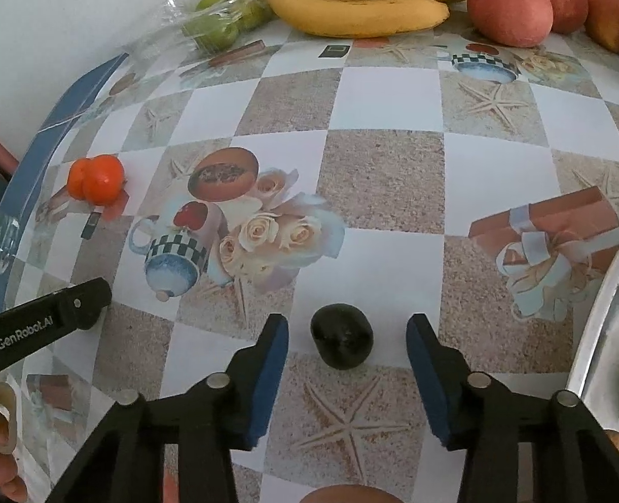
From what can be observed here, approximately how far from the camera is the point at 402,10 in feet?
0.57

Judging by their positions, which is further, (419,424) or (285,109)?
(285,109)

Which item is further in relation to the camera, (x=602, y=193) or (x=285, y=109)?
(x=285, y=109)

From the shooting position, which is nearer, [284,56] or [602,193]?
[602,193]

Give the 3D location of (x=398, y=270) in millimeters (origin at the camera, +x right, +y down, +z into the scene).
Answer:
(39, 8, 133)

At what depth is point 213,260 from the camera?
16.3 cm

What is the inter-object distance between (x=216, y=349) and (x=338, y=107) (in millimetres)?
154

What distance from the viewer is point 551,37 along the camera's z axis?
0.16 metres

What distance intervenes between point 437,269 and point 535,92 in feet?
0.48

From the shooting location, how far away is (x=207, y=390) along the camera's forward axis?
7.6cm

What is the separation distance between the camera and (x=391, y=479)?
0.329 ft

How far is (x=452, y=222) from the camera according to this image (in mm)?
133

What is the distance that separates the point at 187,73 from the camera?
258 millimetres

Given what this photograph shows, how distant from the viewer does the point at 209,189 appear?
183 mm

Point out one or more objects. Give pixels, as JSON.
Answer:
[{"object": "silver plate", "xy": [614, 325]}]

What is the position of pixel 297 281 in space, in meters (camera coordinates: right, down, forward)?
(-0.006, 0.014, 0.145)

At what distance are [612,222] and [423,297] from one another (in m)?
0.12

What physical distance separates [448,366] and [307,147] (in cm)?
13.8
